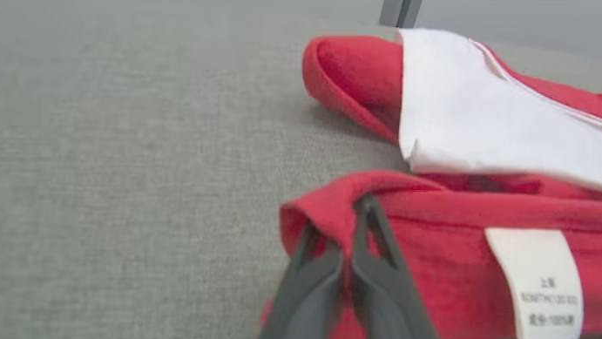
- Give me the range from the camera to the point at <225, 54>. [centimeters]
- I'd say 25.4 cm.
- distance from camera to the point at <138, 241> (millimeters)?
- Somewhere near 149 mm.
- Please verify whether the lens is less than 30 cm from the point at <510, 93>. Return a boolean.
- true
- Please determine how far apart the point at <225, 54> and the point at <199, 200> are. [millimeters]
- roughly 118 mm
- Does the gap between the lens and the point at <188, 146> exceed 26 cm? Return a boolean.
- false
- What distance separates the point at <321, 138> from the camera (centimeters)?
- 20.0 cm or so.
